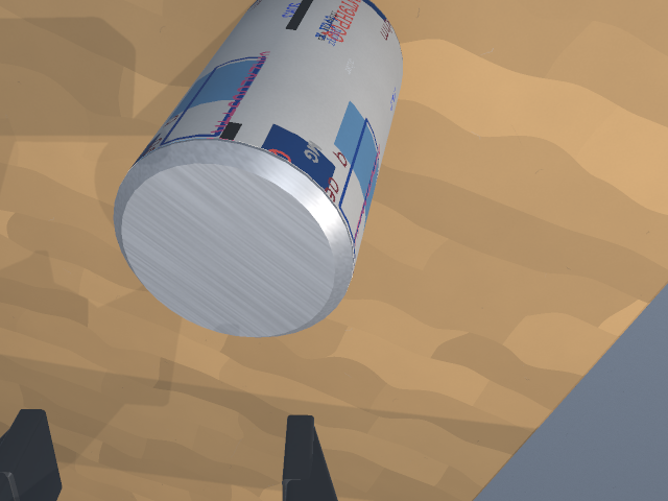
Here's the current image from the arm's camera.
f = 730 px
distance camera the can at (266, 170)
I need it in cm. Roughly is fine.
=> approximately 17 centimeters
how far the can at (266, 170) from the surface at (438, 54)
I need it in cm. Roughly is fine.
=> approximately 13 centimeters
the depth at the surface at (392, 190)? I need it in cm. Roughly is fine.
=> approximately 31 centimeters
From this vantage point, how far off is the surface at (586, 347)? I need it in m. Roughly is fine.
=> approximately 0.35 meters
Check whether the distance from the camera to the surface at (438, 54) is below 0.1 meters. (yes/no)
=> no
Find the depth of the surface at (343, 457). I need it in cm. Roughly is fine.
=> approximately 44 centimeters
